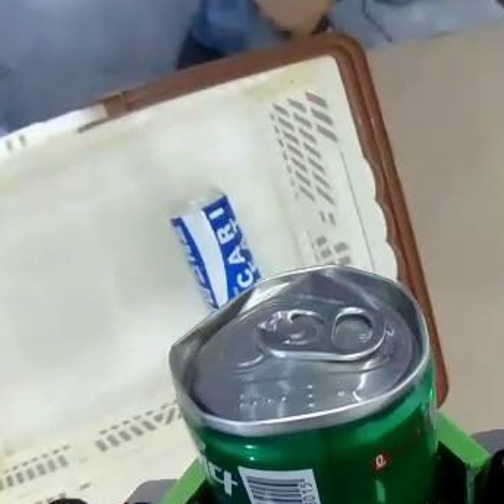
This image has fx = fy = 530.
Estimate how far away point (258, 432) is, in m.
0.09
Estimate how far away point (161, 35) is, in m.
1.14
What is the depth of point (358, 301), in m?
0.11
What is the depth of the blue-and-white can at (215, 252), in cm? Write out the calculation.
Real span ≈ 5.0 cm
Edges: (190, 264), (244, 240)
Span in pixels = √((244 - 190)² + (264 - 240)²) = 59 px
Depth = focal length × real span / span in pixels = 530 × 5.0 / 59 = 44.9 cm
